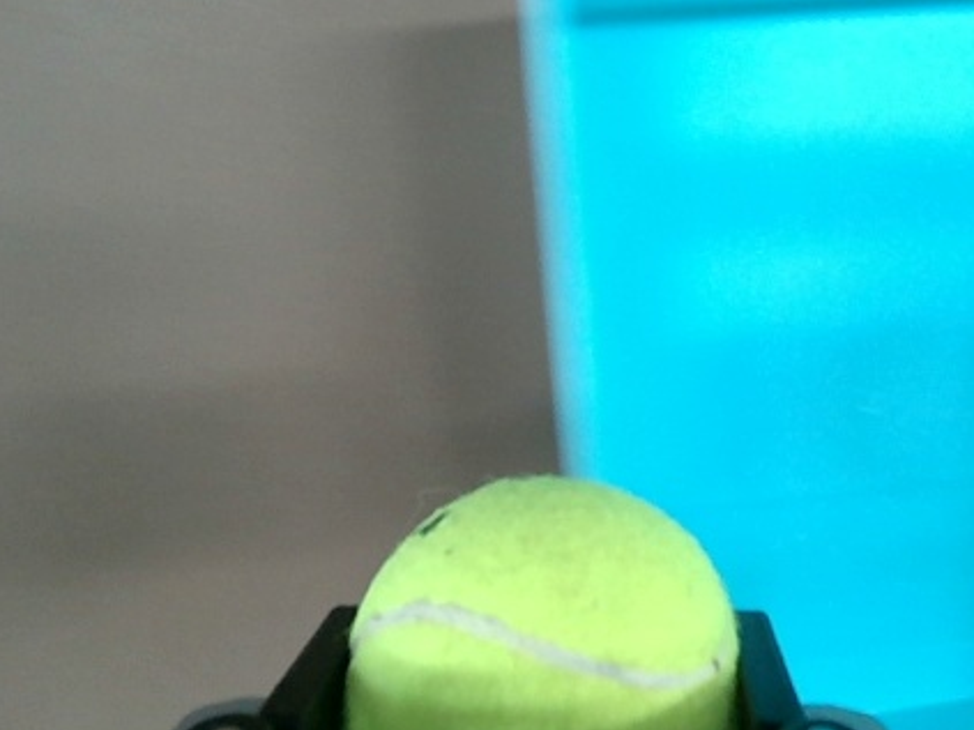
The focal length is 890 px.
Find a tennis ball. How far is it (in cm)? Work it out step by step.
Position in the image: (544, 668)
Edges: (348, 677), (733, 677)
Apparent size = 733 - 348 = 385 px
Real size ≈ 5.8 cm
Distance from the camera = focal length × real size / apparent size = 890 × 5.8 / 385 = 13.4 cm
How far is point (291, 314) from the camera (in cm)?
30.8
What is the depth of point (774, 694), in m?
0.126
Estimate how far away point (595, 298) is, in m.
0.323
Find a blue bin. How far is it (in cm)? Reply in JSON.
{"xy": [942, 215], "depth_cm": 33.3}
